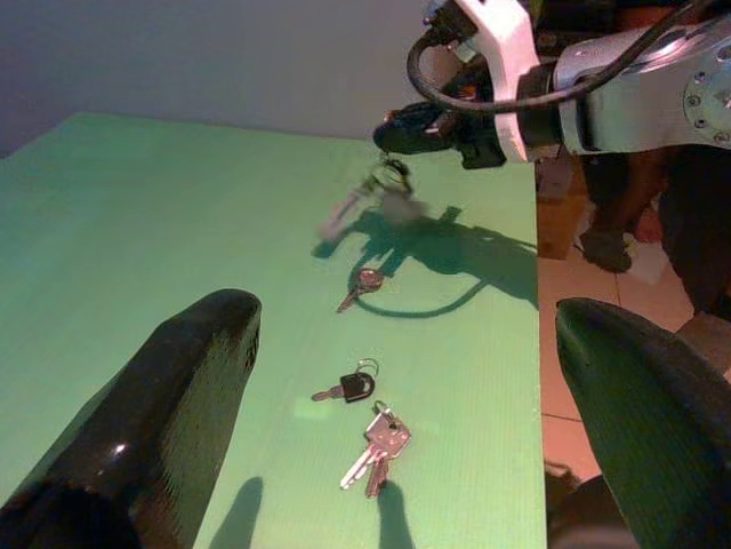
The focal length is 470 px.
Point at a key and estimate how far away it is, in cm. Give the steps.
Position in the image: (356, 386)
Edges: (314, 400), (373, 380)
Apparent span = √((373 - 314)² + (400 - 380)²) = 62 px
Actual span ≈ 4.0 cm
Distance = focal length · actual span / apparent span = 470 · 4.0 / 62 = 30.3 cm
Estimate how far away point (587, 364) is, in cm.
8.9
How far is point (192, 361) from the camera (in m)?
0.069
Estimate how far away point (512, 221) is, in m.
0.417
